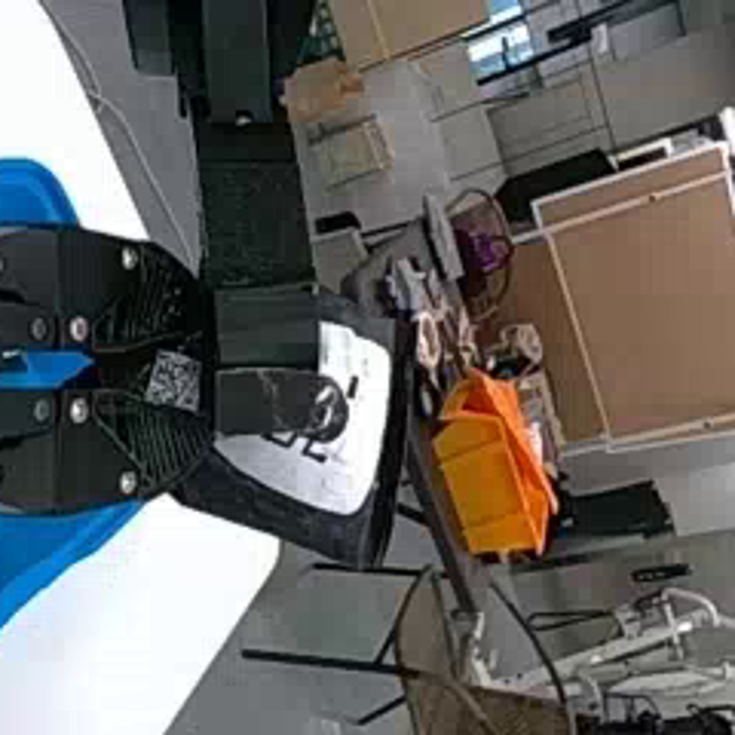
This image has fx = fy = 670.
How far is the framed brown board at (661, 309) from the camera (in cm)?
331.7
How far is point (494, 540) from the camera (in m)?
1.389
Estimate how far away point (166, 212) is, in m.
1.930
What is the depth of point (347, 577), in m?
2.375
